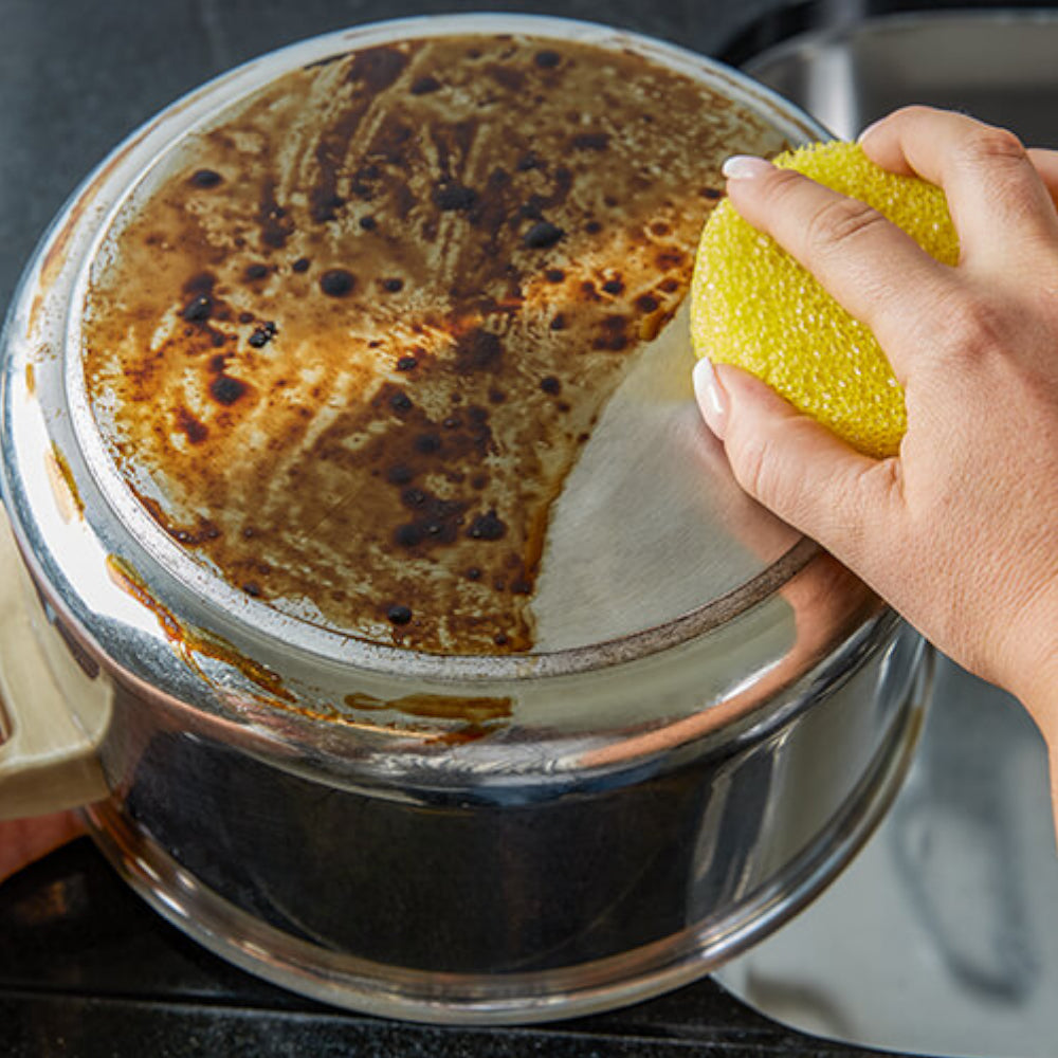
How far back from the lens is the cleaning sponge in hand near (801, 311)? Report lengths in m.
0.532 m
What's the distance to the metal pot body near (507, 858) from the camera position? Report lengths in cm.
53.7 cm
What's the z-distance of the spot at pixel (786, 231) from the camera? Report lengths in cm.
53.6 cm
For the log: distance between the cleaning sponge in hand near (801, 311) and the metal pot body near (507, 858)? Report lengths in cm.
15.4 cm
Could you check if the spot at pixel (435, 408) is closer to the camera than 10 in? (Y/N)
N
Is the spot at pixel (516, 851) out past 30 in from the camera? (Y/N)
N
